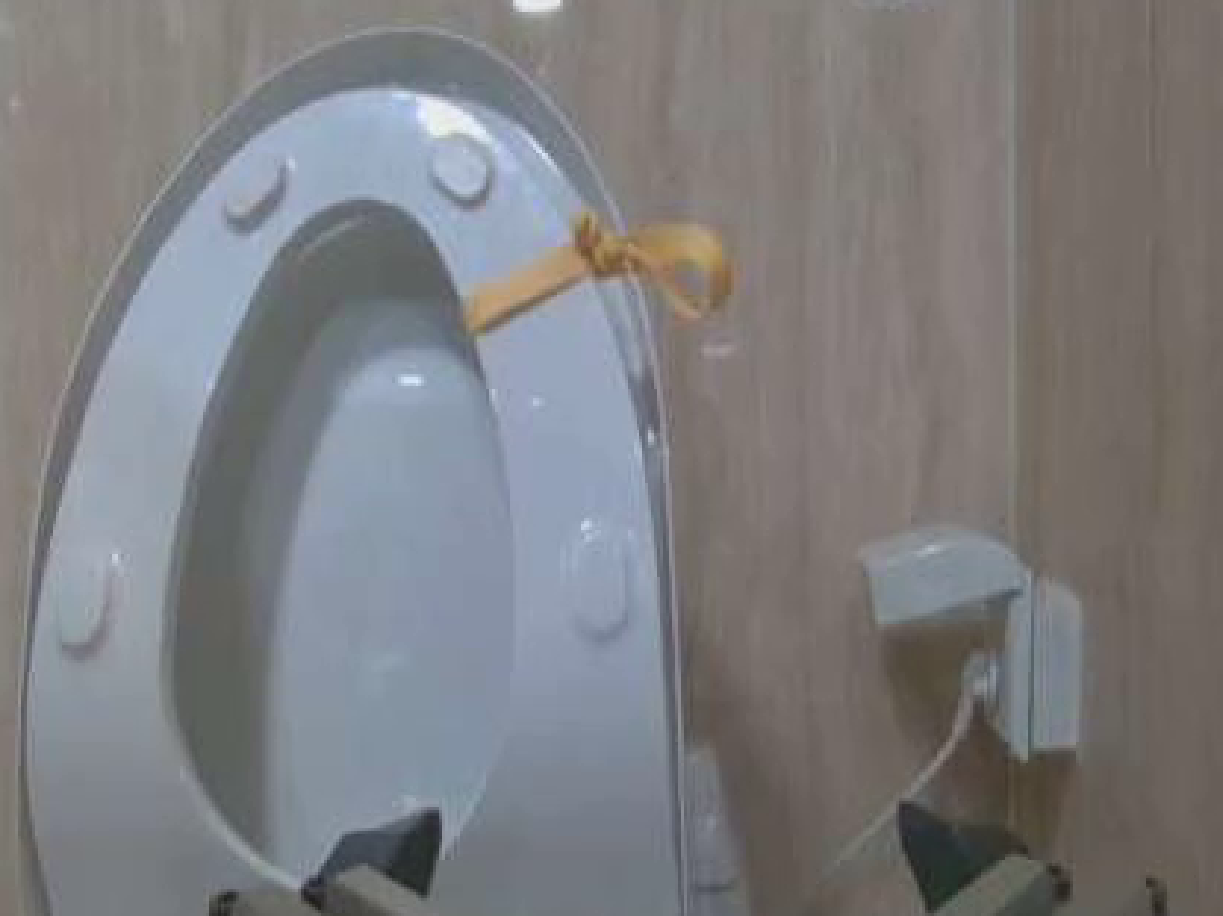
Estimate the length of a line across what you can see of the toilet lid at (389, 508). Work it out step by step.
True span ≈ 33.9 cm
Endpoints: (40, 531), (664, 490)
Span in pixels = √((664 - 40)² + (531 - 490)²) = 625 px
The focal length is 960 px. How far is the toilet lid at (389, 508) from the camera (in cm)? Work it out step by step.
Depth = focal length × true span / span in pixels = 960 × 33.9 / 625 = 52.1 cm
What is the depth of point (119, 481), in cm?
51.1
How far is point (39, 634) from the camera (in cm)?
50.9
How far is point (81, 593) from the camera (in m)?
0.503
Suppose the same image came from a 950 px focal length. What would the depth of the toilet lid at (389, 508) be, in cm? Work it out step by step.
Depth = focal length × true span / span in pixels = 950 × 33.9 / 625 = 51.5 cm
